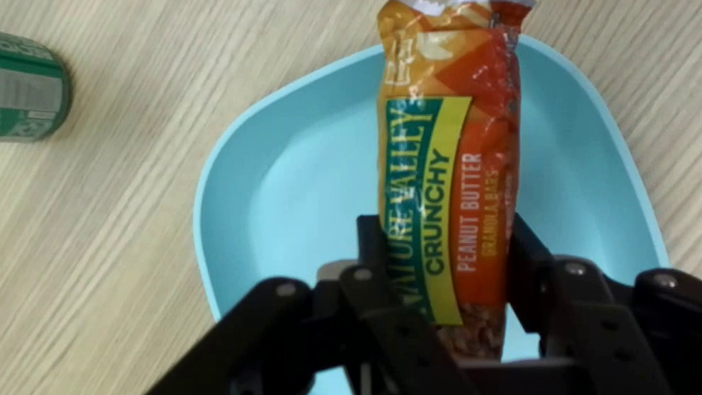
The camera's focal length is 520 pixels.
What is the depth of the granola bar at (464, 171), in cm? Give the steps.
Real size: about 3.8 cm
Edges: (379, 164), (518, 176)
Apparent size = sqrt((518 - 379)^2 + (176 - 164)^2) = 140 px
Distance from the camera = focal length * real size / apparent size = 520 * 3.8 / 140 = 14.1 cm
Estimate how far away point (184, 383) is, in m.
0.09
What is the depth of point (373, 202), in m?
0.25
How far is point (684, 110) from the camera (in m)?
0.22
